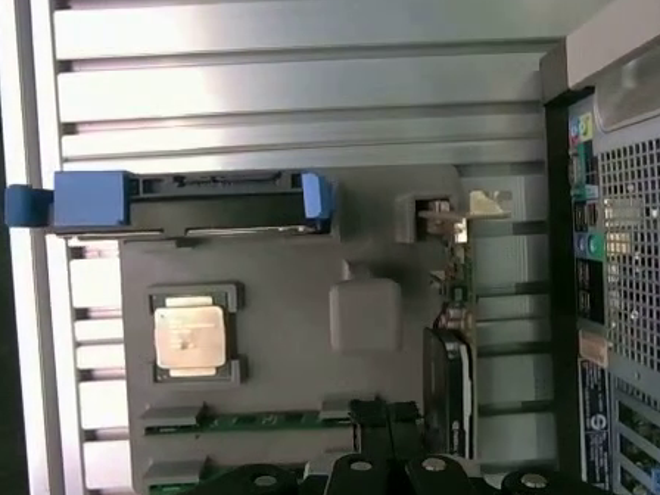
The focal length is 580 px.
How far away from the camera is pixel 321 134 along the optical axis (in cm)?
37.8

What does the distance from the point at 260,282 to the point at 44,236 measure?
146 millimetres

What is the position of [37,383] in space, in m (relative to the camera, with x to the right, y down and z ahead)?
(-0.191, 0.089, 0.387)

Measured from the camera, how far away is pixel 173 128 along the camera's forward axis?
380 millimetres

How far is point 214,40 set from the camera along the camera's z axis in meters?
0.38

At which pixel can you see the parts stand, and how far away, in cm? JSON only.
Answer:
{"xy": [274, 324], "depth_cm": 37.4}

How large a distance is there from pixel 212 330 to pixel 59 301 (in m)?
0.11

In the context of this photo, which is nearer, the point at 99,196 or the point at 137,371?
the point at 99,196

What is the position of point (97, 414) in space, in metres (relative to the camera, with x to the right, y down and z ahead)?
(-0.151, 0.109, 0.387)

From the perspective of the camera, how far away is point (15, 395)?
1.27 m

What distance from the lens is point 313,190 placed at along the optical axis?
0.700 feet

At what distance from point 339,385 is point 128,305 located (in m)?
0.14

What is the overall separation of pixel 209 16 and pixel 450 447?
30.0 cm

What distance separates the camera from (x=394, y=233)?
0.37 metres

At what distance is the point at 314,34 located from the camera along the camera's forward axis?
0.38 m

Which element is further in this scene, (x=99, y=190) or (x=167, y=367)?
(x=167, y=367)

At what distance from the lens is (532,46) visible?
1.223 ft

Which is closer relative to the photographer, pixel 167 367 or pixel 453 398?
pixel 453 398
